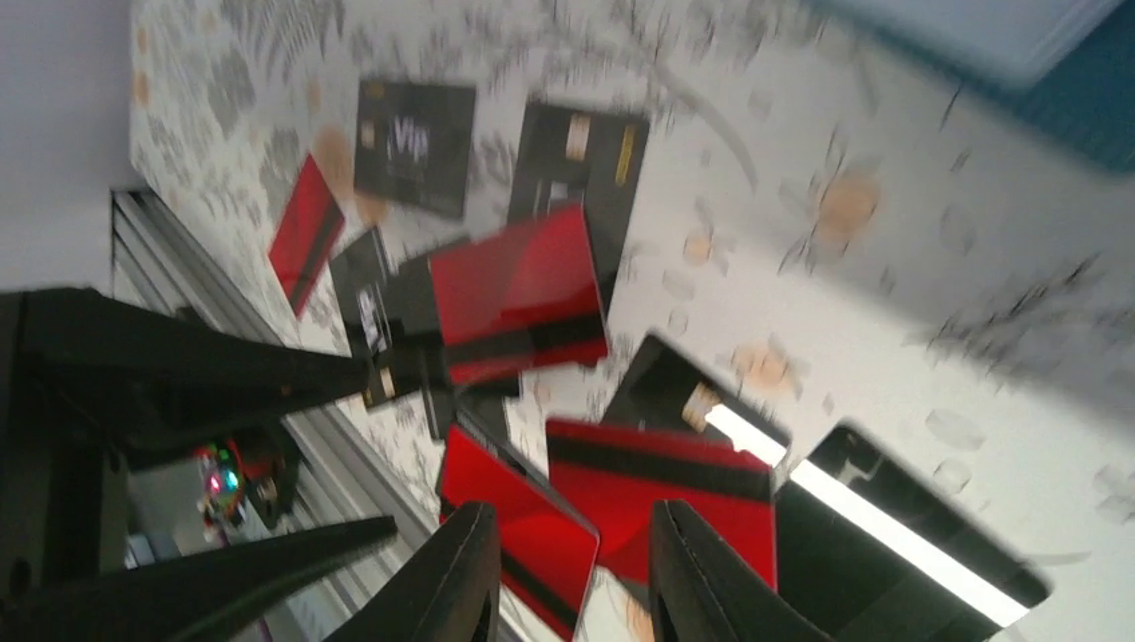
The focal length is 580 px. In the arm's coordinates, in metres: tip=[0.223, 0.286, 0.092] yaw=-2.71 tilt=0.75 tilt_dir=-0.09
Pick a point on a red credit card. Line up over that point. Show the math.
Red credit card: at (549, 545)
Where the gripper would land: (776, 424)
Offset right in the picture: about -0.088 m
Offset up in the picture: about -0.061 m
Picture right, in the arm's axes = (cos(yaw), sin(yaw)) = (cos(-2.71), sin(-2.71)) = (-0.908, -0.418)
Picture up, in the arm's axes = (-sin(yaw), cos(yaw)) = (0.418, -0.908)
Move = offset right * picture right + offset up * picture up = -0.088 * (-0.908, -0.418) + (-0.061) * (0.418, -0.908) = (0.054, 0.092) m
Goal = tip + move = (0.223, 0.286) + (0.054, 0.092) = (0.277, 0.378) m
Length of the move = sqrt(0.054^2 + 0.092^2) = 0.107 m
Lined up already (within 0.02 m)? 0.107 >= 0.02, so no
